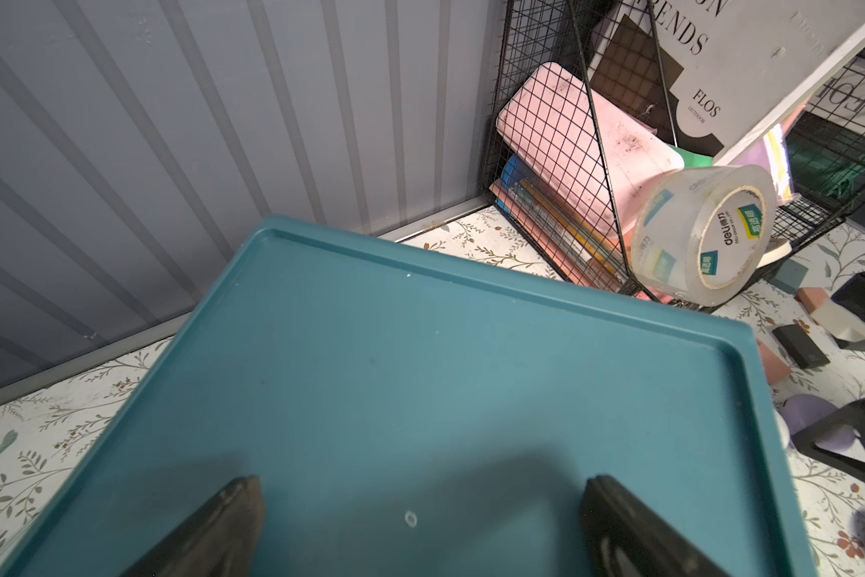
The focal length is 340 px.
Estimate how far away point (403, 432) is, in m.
0.107
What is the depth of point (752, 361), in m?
0.114
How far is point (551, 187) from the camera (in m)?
0.370
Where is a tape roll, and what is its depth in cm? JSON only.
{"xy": [705, 223], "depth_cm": 26.1}
